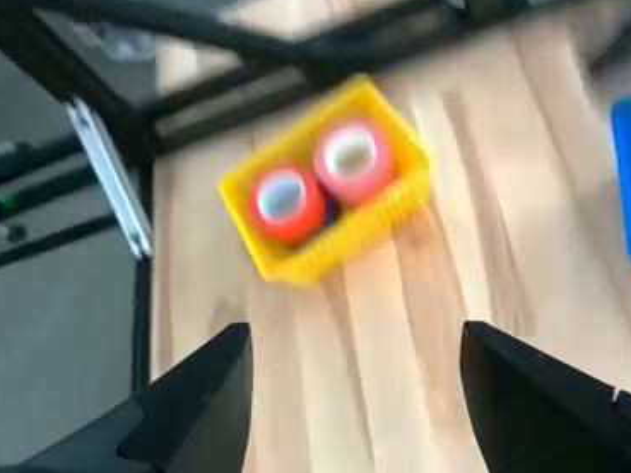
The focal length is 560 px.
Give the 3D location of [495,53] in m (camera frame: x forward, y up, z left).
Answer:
(0.495, 0.161, -0.159)

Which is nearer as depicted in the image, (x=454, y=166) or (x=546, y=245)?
(x=546, y=245)

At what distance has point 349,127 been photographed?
0.452m

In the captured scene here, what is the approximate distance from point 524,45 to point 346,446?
1.204 feet

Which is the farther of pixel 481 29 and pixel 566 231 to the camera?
pixel 481 29

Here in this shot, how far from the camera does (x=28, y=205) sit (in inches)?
25.60

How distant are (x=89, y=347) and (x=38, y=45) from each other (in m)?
1.343

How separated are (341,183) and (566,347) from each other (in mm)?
198

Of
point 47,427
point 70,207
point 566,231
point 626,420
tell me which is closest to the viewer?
point 626,420

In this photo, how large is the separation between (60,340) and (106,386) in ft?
0.854

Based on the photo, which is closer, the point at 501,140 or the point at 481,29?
the point at 501,140

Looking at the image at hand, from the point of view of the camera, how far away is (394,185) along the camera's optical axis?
44.4 cm

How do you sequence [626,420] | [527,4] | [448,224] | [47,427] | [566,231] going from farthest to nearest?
[47,427] → [527,4] → [448,224] → [566,231] → [626,420]

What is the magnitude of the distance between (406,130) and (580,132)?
13.8 centimetres

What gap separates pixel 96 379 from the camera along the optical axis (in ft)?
5.146

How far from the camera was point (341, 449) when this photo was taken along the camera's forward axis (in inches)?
15.40

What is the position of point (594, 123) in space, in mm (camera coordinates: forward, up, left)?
(429, 87, -215)

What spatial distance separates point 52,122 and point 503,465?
2431 mm

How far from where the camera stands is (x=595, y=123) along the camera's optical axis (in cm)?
42.9

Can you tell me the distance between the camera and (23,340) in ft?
5.745

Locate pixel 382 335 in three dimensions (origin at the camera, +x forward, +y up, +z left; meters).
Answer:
(0.418, -0.075, -0.051)

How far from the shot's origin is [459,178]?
453mm

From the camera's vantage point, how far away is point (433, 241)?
1.433 ft
